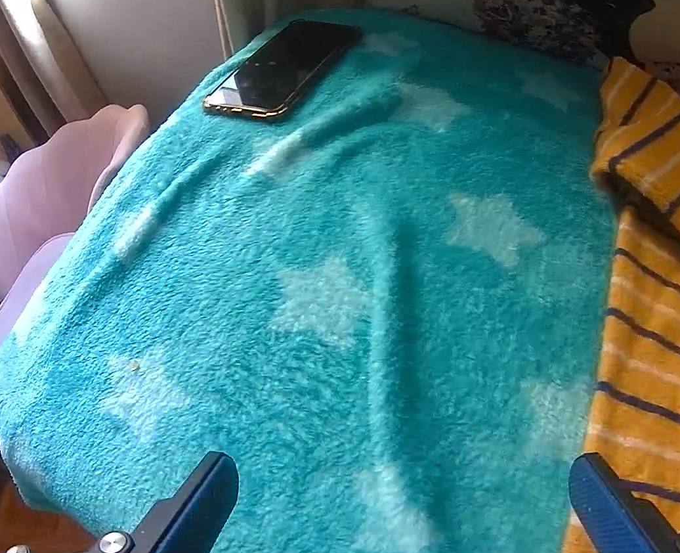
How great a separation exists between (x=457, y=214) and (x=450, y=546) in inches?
6.66

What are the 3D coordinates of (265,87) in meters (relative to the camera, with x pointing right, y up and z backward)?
(-0.064, 0.153, -0.299)

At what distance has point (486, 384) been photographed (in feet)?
0.552

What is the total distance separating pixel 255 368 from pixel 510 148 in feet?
0.678

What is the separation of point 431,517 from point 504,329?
94 mm

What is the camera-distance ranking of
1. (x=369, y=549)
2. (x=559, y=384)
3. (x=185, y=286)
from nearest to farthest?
1. (x=369, y=549)
2. (x=559, y=384)
3. (x=185, y=286)

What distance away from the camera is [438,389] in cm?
17.0

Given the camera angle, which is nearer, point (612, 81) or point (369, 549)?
point (369, 549)

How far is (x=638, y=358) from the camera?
0.517 ft

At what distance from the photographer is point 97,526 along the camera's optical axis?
0.523 ft

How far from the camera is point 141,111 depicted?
0.655 meters

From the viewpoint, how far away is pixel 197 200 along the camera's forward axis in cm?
25.4

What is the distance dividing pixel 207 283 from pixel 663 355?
0.250m

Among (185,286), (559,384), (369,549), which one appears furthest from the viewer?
(185,286)

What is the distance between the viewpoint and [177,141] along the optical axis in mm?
282

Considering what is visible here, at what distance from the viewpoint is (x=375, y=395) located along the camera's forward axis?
16.9 centimetres

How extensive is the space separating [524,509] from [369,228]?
161 millimetres

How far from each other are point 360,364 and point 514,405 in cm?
7.4

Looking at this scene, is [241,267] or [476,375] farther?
[241,267]

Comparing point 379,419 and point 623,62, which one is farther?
point 623,62

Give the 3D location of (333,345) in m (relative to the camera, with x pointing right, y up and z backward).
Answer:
(-0.003, -0.033, -0.190)

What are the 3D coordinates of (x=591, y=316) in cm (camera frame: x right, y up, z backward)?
(12.8, -1.7, -17.7)

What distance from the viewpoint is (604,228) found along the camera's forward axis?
204 millimetres
